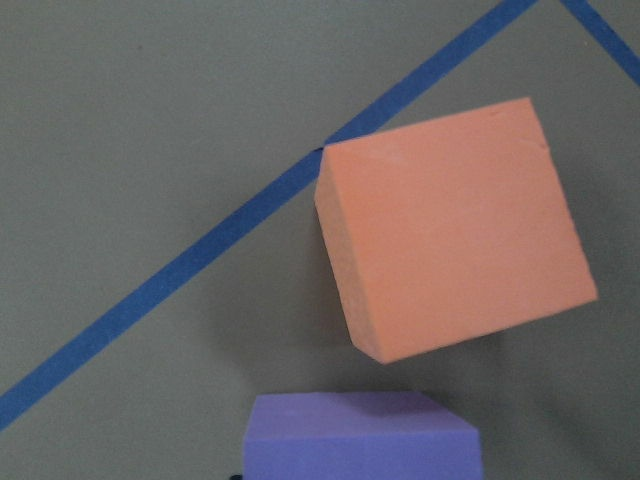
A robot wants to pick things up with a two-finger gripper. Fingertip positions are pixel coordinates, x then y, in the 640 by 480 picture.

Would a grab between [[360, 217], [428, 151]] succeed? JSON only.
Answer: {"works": false, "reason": "too_narrow"}

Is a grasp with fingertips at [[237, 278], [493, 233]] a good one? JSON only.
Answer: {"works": false, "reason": "finger_hits_object"}

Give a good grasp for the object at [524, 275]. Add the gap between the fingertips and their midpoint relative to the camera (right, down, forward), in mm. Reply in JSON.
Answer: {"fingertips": [[423, 120], [428, 364]], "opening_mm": 83, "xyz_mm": [36, -1, 156]}

